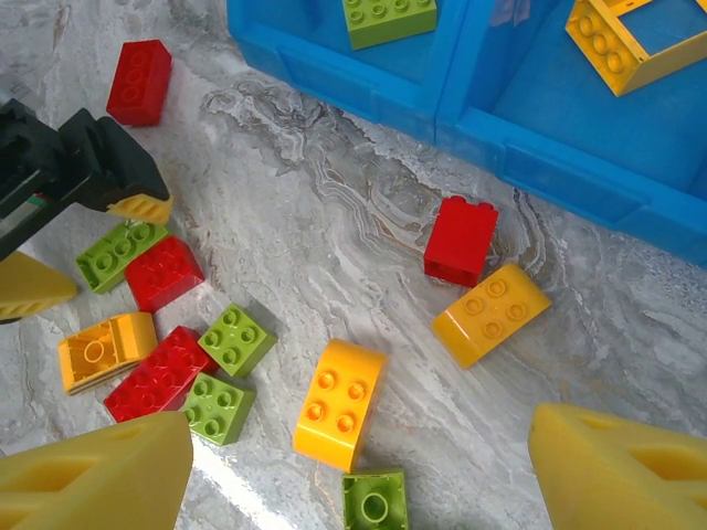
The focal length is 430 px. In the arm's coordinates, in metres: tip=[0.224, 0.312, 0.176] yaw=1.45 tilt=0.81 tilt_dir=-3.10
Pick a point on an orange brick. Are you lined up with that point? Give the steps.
Orange brick: pixel (492, 315)
Going straight down, the gripper lands at: (408, 426)
Offset right in the picture ~ 0.050 m
Offset up in the picture ~ 0.056 m
Picture right, in the arm's axes = (cos(yaw), sin(yaw)) = (cos(1.45), sin(1.45)) = (0.121, 0.993)
Picture up, in the arm's axes = (-sin(yaw), cos(yaw)) = (-0.993, 0.121)
Move = offset right * picture right + offset up * picture up = 0.050 * (0.121, 0.993) + 0.056 * (-0.993, 0.121) = (-0.050, 0.056) m
New position = tip + move = (0.224, 0.312) + (-0.050, 0.056) = (0.174, 0.368) m
Length of the move = sqrt((-0.050)**2 + 0.056**2) = 0.075 m
Lined up (within 0.02 m)? 0.075 >= 0.02, so no
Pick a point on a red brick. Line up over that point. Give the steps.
Red brick: pixel (461, 239)
Going straight down, the gripper lands at: (408, 426)
Offset right in the picture ~ 0.037 m
Offset up in the picture ~ 0.096 m
Picture right, in the arm's axes = (cos(yaw), sin(yaw)) = (cos(1.45), sin(1.45)) = (0.121, 0.993)
Picture up, in the arm's axes = (-sin(yaw), cos(yaw)) = (-0.993, 0.121)
Move = offset right * picture right + offset up * picture up = 0.037 * (0.121, 0.993) + 0.096 * (-0.993, 0.121) = (-0.091, 0.048) m
New position = tip + move = (0.224, 0.312) + (-0.091, 0.048) = (0.133, 0.360) m
Length of the move = sqrt((-0.091)**2 + 0.048**2) = 0.103 m
Lined up before moving (within 0.02 m)? 0.103 >= 0.02, so no
